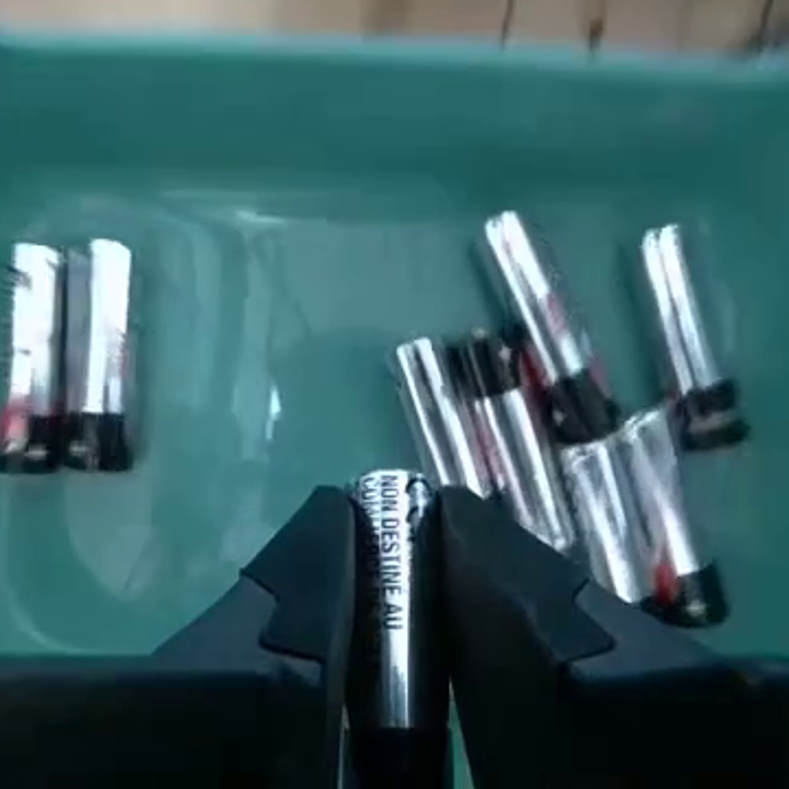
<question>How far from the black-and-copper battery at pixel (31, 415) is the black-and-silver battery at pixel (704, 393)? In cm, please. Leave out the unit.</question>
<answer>14.3</answer>
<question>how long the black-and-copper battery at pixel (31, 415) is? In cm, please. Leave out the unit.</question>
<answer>4.8</answer>
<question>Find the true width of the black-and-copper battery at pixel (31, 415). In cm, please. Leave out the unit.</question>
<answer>1.2</answer>
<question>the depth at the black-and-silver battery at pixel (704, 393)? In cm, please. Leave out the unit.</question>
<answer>15.2</answer>
